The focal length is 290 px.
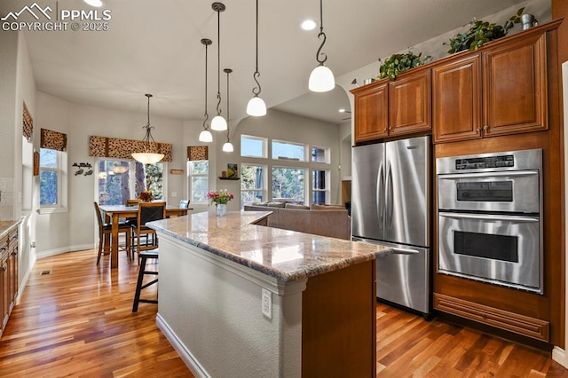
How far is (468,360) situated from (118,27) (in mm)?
4415

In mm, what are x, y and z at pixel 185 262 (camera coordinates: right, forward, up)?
(-717, 2096, -530)

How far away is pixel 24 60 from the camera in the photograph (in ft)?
11.4

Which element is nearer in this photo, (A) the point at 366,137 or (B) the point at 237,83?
(A) the point at 366,137

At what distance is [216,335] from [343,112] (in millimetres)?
7100

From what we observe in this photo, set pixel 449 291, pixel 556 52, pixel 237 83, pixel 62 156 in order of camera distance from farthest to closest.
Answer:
pixel 62 156 > pixel 237 83 > pixel 449 291 > pixel 556 52

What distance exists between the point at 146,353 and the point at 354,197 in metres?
2.53

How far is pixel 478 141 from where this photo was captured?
249cm

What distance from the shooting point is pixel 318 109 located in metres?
7.65

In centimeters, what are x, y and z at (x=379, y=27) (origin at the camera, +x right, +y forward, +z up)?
(101, 307, 171)

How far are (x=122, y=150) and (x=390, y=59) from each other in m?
5.69

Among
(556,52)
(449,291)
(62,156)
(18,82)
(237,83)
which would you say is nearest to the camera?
(556,52)

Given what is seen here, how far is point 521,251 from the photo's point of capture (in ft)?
7.33

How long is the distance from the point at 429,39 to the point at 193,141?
557cm

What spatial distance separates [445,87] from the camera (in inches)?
106

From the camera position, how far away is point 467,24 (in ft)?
9.70

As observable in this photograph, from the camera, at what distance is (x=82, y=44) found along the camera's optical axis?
3453 mm

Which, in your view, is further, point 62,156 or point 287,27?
point 62,156

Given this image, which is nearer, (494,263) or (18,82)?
(494,263)

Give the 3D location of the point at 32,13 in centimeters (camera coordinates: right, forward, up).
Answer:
(-249, 287, 174)

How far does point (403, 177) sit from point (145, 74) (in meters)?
3.94

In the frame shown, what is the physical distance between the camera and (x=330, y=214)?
18.4ft

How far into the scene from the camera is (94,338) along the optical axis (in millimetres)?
2398
